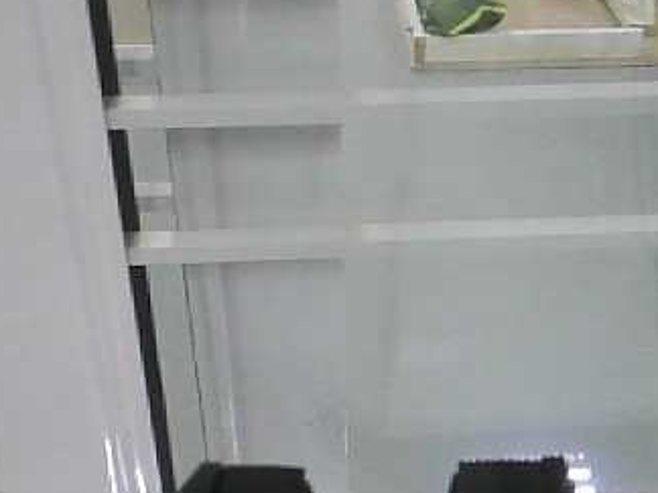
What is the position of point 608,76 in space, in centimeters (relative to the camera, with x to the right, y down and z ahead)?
(10.8, -6.6, 38.5)

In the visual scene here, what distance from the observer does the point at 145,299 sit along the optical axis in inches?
17.40

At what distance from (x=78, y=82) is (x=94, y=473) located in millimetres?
211

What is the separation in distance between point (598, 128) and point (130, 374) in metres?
0.24

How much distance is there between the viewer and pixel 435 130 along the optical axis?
0.40 meters

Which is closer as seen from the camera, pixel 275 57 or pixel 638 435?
pixel 275 57

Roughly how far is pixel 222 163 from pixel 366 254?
0.08m

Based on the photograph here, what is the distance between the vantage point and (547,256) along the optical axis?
448mm

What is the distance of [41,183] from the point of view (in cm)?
42.2

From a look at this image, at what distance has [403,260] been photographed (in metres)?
0.45

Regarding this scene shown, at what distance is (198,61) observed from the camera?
379 mm

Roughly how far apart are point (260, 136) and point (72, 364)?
0.15 metres

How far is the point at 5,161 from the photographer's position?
0.41 metres

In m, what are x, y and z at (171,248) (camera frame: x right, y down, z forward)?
(-0.064, 0.001, 0.416)

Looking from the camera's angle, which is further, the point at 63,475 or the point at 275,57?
the point at 63,475

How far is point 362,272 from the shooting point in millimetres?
453

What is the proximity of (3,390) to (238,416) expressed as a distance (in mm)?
108

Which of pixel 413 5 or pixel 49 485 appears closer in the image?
pixel 413 5

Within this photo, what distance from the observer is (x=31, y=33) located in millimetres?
386

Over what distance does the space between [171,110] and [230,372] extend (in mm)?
130

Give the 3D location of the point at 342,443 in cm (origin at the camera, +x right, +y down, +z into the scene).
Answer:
(0.7, 9.7, 49.4)
